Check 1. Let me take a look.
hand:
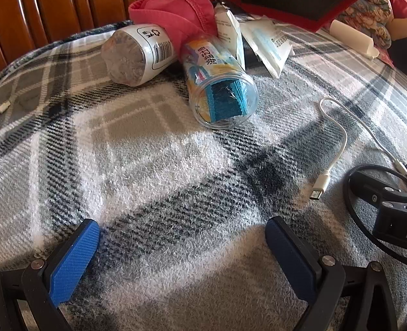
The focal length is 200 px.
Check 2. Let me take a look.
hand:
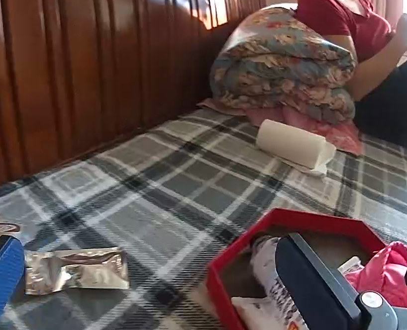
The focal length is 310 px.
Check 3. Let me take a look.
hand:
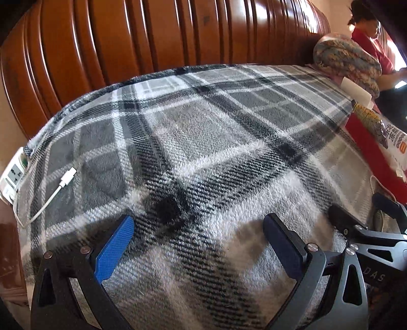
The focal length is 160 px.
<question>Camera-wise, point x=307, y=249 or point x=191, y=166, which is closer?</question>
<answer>Point x=307, y=249, it seems.</answer>
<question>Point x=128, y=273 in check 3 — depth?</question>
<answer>It's 9.1 cm away.</answer>
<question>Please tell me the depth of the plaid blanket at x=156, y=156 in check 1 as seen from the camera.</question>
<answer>About 13.9 cm.</answer>
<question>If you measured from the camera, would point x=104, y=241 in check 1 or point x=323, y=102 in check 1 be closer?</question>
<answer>Point x=104, y=241 in check 1 is closer.</answer>
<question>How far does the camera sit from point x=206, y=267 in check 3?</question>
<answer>Approximately 9.7 cm.</answer>
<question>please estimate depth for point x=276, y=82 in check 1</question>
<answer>Around 21.3 cm.</answer>
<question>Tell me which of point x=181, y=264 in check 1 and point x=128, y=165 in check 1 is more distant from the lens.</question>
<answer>Point x=128, y=165 in check 1 is further away.</answer>
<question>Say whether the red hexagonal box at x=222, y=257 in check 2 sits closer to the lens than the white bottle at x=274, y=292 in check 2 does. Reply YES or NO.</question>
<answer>NO</answer>
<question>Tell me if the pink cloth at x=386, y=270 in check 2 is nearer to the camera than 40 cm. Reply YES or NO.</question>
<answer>YES</answer>
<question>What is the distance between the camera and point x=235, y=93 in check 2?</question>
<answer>It's about 87.9 cm away.</answer>
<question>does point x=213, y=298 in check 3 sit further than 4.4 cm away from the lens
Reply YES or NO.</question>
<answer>YES</answer>
